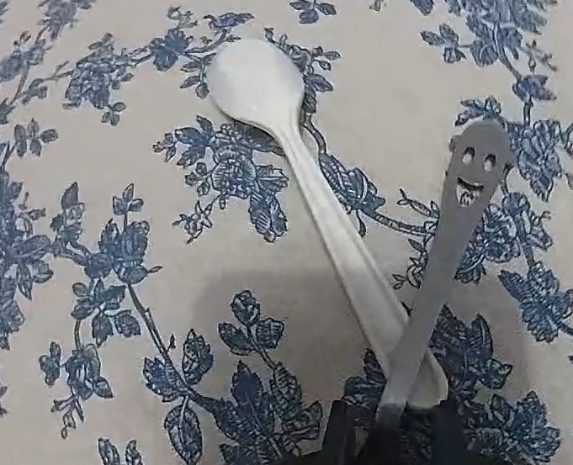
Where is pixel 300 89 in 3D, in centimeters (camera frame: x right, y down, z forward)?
(0.4, -4.8, 17.1)

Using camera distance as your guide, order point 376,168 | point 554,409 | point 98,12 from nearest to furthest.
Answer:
1. point 554,409
2. point 376,168
3. point 98,12

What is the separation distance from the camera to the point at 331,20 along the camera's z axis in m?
0.200

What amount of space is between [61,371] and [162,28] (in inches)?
5.83

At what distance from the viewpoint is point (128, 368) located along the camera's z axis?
0.472ft

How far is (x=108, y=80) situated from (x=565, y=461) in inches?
8.46

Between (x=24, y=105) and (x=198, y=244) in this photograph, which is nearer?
(x=198, y=244)

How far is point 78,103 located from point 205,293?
109 mm

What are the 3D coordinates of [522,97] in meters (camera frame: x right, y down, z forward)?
(0.082, -0.051, 0.168)

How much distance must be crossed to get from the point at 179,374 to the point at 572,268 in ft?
0.389

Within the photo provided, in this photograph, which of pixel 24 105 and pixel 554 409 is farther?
pixel 24 105

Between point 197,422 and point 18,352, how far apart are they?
0.069 m

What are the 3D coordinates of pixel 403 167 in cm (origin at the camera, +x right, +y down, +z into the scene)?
(3.6, -2.1, 16.0)

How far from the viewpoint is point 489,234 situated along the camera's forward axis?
145mm

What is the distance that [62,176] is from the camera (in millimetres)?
184

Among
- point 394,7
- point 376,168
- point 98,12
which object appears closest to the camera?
point 376,168

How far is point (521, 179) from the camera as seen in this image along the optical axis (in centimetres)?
15.2

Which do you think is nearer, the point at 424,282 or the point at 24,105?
the point at 424,282

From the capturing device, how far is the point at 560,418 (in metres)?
0.116

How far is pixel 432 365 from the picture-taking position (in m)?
0.127

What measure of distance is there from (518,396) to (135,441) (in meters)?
0.107

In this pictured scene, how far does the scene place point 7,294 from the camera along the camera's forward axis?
0.164m

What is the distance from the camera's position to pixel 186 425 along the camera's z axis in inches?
5.25
